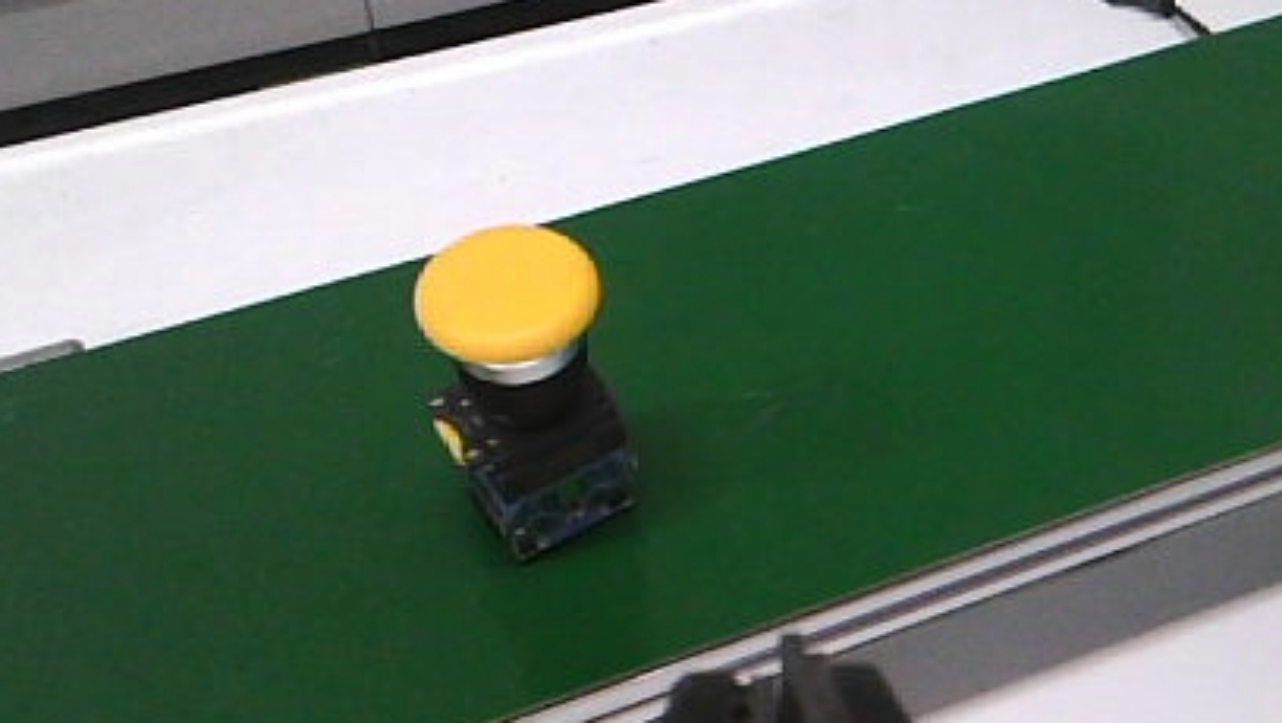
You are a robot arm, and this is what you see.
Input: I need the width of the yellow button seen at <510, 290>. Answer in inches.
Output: 1.4 in
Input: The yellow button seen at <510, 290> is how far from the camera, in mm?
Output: 311 mm
